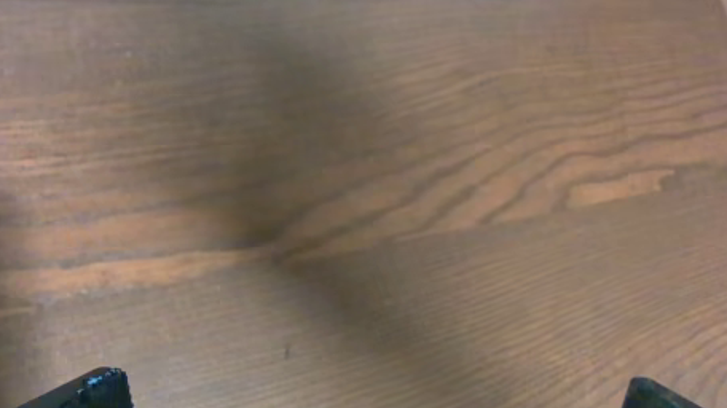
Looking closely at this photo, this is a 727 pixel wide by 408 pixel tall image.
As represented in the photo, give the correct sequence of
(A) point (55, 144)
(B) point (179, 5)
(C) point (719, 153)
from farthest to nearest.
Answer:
1. (C) point (719, 153)
2. (B) point (179, 5)
3. (A) point (55, 144)

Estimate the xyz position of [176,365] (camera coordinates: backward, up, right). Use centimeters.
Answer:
(-28.8, -9.1, -10.5)

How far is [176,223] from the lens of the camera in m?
0.31

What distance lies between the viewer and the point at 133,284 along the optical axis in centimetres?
29.6

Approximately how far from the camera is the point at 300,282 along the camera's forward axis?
0.32 m

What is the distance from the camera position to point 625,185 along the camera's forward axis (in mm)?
426

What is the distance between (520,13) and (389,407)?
0.34 meters

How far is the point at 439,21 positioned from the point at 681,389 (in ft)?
1.12

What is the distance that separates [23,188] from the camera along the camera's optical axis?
29.5 centimetres

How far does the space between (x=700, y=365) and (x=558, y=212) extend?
0.533 ft

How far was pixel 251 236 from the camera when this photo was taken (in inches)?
12.76

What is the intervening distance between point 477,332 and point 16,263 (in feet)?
0.92

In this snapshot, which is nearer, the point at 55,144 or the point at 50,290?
the point at 50,290

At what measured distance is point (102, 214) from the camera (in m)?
0.30

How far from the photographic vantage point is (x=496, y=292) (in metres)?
0.36

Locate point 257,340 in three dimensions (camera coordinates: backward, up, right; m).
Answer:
(-0.305, -0.081, -0.063)

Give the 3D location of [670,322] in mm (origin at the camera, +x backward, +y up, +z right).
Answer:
(-395, -93, 240)

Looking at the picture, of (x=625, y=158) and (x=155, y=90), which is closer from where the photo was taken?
(x=155, y=90)

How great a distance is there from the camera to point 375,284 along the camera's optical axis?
337 millimetres

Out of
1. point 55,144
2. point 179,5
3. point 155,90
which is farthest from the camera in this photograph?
point 179,5

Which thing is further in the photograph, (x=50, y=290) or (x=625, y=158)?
(x=625, y=158)

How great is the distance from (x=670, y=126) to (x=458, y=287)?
0.27 meters

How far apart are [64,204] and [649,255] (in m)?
0.42
